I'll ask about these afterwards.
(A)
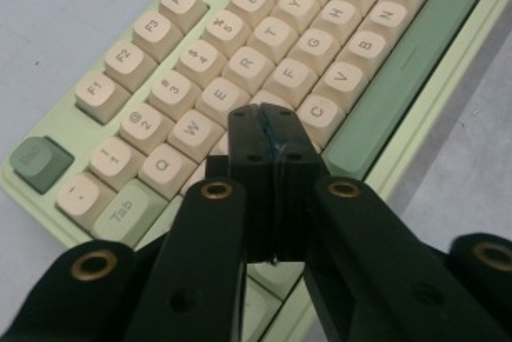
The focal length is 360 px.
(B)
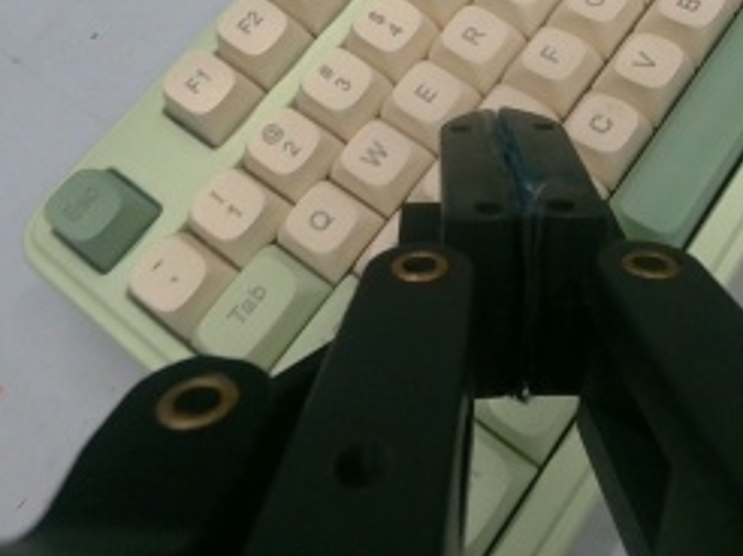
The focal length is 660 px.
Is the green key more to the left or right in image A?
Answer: left
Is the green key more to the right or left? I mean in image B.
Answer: left
